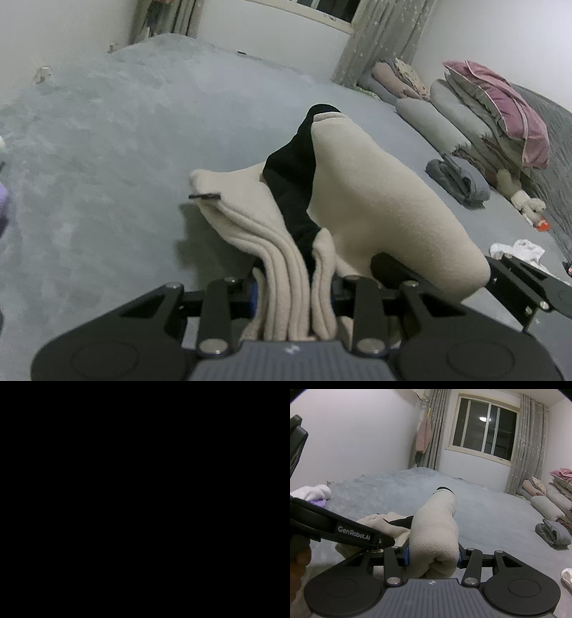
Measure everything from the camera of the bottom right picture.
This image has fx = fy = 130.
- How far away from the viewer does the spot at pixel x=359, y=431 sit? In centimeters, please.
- 110.5 cm
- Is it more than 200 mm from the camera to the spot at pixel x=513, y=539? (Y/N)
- Y
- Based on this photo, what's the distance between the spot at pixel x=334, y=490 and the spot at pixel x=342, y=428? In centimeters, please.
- 96.4 cm
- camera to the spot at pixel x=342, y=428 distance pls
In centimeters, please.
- 87.5 cm
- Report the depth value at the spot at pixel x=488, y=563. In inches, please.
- 3.4 in
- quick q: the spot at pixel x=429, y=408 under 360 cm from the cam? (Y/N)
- Y
